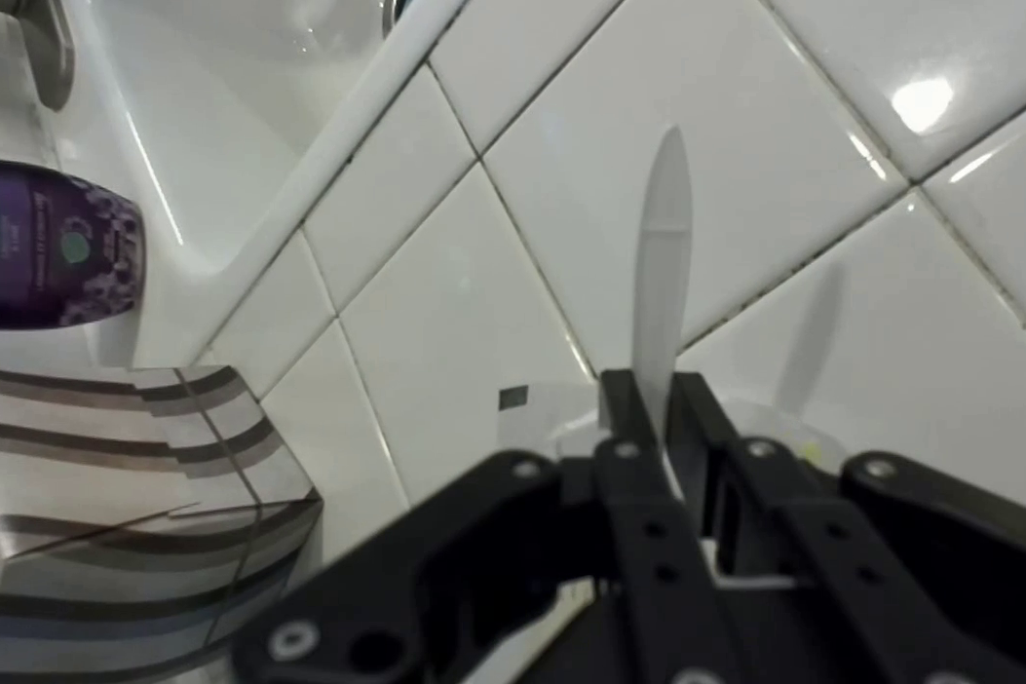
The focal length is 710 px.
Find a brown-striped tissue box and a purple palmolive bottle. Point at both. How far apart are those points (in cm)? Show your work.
Brown-striped tissue box: pixel (116, 528), depth ≈ 28.1 cm
Purple palmolive bottle: pixel (19, 244), depth ≈ 42.7 cm
Gap across the image ≈ 19.3 cm
Depth gap = 42.7 − 28.1 = 14.6 cm
Total distance = √(gap across the image² + depth gap²) = √(19.3² + 14.6²) = 24.2 cm
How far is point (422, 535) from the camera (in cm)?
10.2
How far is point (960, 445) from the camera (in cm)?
18.1
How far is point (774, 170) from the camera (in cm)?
21.2
